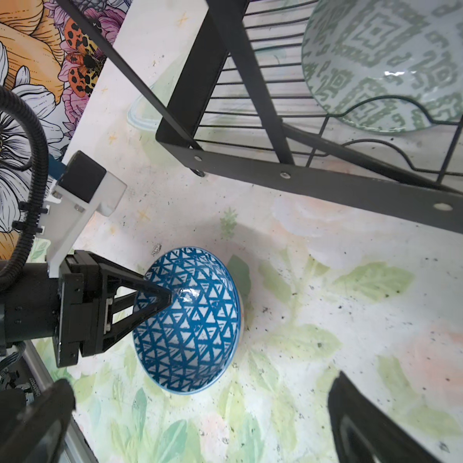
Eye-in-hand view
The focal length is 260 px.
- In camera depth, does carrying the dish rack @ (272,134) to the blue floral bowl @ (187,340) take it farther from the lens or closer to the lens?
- Farther
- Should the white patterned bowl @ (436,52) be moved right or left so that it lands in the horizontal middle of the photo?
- Left
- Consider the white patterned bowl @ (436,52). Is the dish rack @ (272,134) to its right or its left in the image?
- Left
